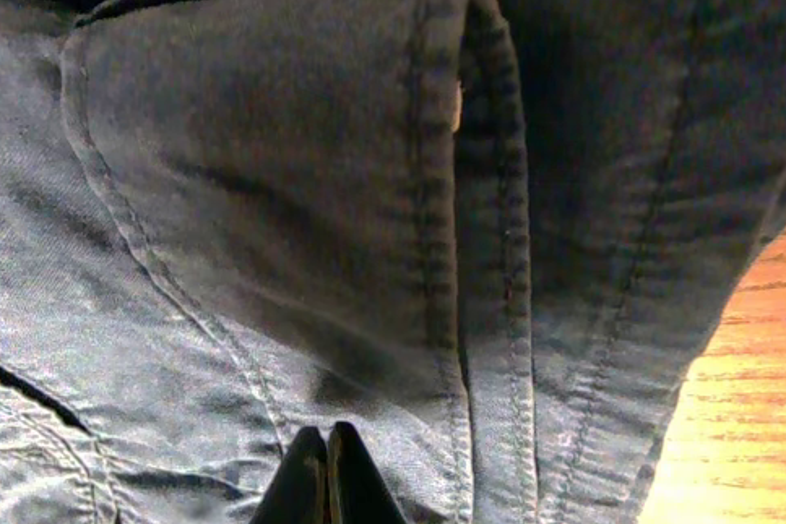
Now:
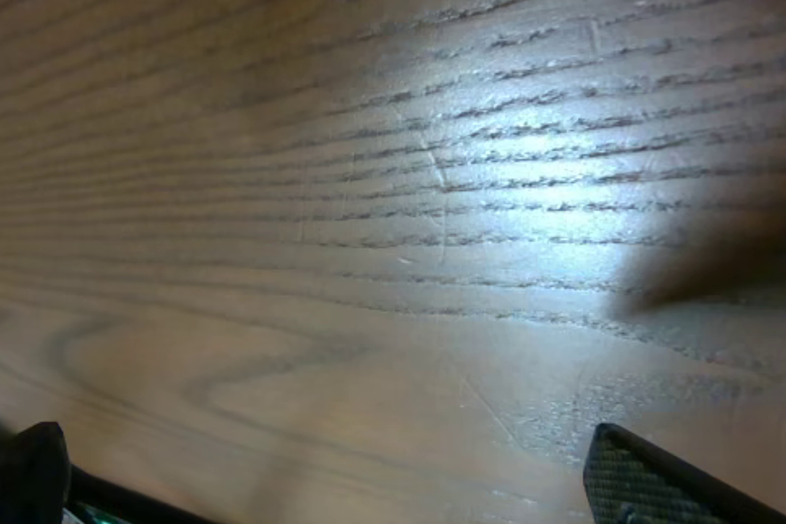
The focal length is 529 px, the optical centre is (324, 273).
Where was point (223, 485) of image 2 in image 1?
out of view
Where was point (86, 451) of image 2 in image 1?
out of view
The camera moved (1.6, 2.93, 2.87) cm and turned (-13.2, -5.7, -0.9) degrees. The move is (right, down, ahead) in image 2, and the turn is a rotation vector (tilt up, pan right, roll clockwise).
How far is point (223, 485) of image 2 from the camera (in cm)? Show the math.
Match in image 1: out of view, so can't triangulate
Estimated depth ≈ 28.8 cm
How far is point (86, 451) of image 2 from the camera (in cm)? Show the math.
Match in image 1: out of view, so can't triangulate
Estimated depth ≈ 37.6 cm
